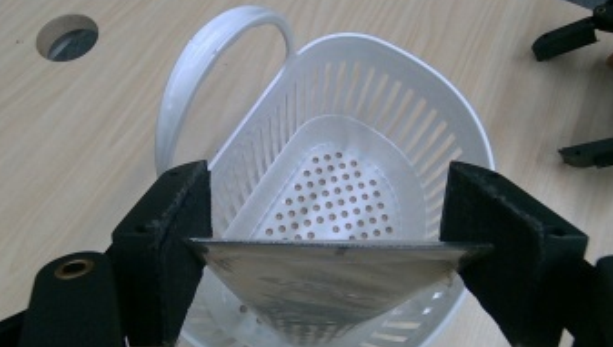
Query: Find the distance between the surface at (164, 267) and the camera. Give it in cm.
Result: Roughly 7 centimeters.
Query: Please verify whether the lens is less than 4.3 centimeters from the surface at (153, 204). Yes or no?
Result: No.
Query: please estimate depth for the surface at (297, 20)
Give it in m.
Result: Roughly 0.33 meters.
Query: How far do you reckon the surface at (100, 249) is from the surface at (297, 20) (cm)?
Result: Roughly 23 centimeters.
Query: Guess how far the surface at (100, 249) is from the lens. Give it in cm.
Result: Roughly 25 centimeters.
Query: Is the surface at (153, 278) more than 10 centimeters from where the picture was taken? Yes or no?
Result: No.
